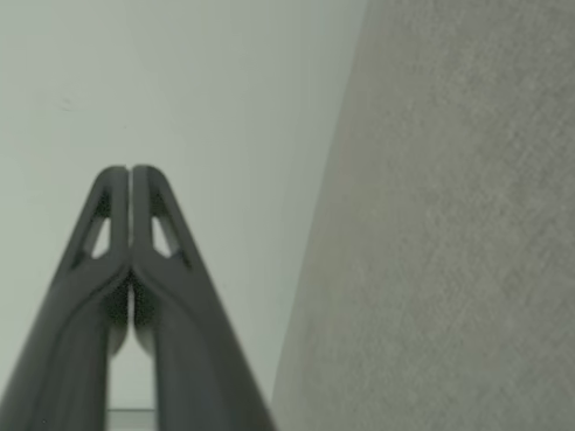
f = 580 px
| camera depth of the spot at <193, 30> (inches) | 19.7 |
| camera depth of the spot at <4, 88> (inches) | 19.2 |
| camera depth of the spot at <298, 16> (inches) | 20.5 |
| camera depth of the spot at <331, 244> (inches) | 16.5 |
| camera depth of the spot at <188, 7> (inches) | 19.2 |
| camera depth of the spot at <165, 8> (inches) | 18.9 |
